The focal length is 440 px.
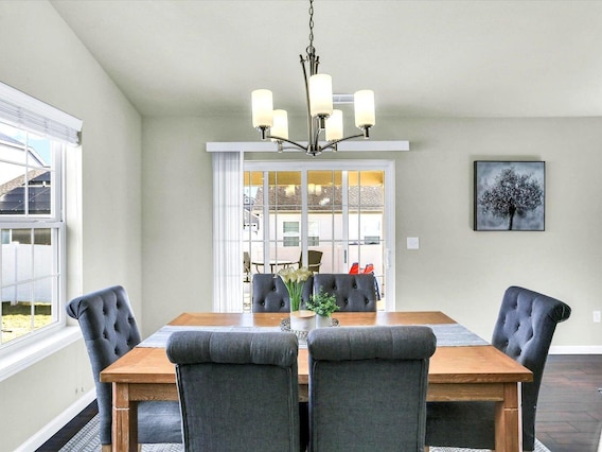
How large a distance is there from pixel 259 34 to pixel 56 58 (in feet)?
4.41

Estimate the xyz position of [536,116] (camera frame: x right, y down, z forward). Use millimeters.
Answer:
(2285, -1063, 4226)

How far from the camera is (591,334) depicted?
4259mm

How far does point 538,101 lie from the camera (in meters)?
3.96

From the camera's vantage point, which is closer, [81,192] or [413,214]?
[81,192]

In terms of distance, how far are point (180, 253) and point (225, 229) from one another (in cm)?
50

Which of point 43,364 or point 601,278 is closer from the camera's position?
point 43,364

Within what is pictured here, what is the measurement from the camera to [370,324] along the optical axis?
2.41 meters

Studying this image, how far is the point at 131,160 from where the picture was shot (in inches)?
161

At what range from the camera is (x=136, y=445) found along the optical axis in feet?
5.84

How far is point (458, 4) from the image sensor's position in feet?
9.21

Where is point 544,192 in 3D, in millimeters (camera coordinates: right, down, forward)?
(2362, -324, 4233)

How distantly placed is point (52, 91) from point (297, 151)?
6.89 feet

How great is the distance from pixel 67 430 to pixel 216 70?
2.78 metres

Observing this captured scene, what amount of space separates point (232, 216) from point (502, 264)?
2.68 metres

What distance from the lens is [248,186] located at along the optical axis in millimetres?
4382

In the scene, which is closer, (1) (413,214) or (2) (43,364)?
(2) (43,364)

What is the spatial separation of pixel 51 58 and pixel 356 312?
2.53 metres

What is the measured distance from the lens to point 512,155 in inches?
168

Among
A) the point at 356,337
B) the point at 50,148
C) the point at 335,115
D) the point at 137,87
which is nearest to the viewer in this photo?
the point at 356,337

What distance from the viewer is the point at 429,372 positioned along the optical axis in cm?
166

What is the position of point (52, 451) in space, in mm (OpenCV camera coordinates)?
(-1422, 1288, 2529)

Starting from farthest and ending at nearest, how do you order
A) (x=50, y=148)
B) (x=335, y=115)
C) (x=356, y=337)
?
(x=50, y=148) > (x=335, y=115) > (x=356, y=337)
